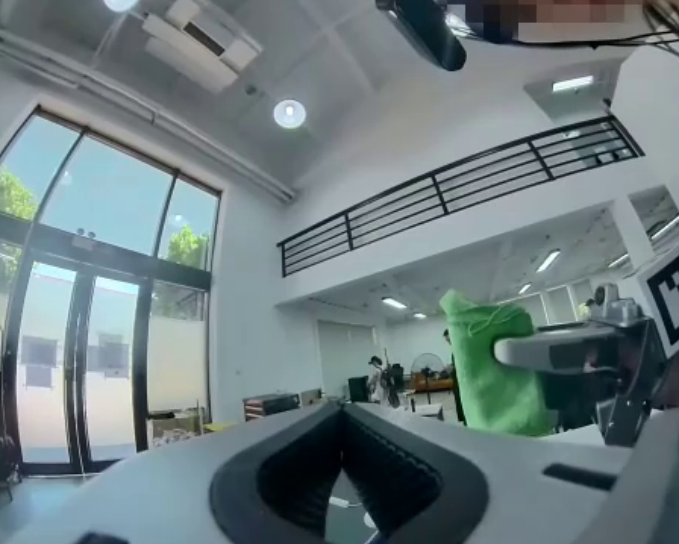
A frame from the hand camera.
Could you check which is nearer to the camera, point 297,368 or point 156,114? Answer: point 156,114
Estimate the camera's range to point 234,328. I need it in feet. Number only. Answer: 10.6
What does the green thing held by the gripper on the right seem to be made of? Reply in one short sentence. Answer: It seems to be made of soft fabric.
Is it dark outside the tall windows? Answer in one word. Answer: No
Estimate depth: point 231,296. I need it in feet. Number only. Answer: 11.0
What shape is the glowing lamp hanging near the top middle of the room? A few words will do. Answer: Round, like a disc
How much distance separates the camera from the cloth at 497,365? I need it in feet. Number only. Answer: 0.6
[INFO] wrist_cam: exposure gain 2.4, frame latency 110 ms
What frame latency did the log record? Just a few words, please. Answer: 110 ms
